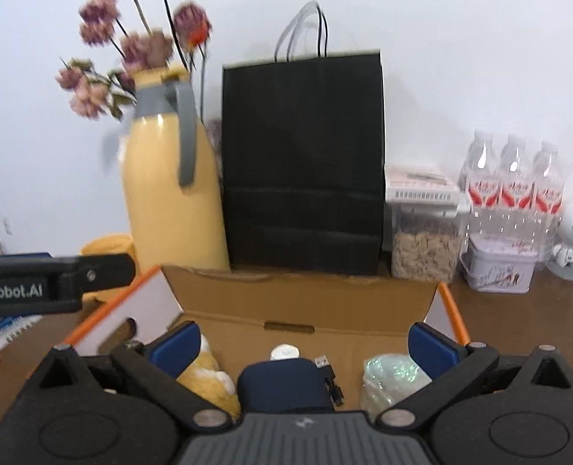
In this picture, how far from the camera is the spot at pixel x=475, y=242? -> Roughly 0.415 m.
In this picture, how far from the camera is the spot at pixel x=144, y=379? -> Roughly 0.067 m.
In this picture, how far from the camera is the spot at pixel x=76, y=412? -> Roughly 0.048 m.
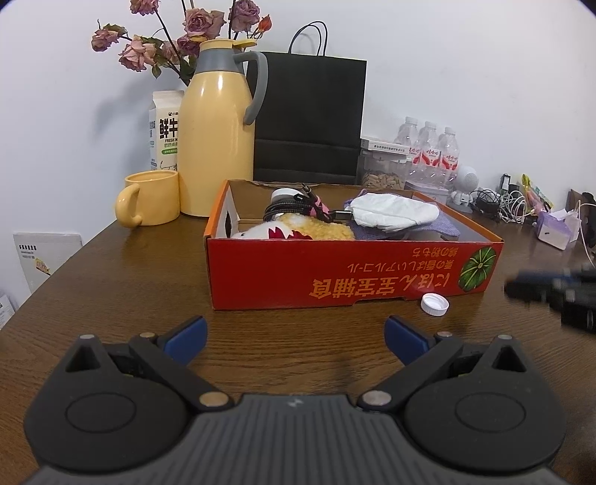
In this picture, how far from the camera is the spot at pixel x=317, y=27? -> Roughly 0.533 m.
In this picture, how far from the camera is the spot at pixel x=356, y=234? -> Roughly 0.327 m.
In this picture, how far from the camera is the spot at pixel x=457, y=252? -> Roughly 0.254 m.
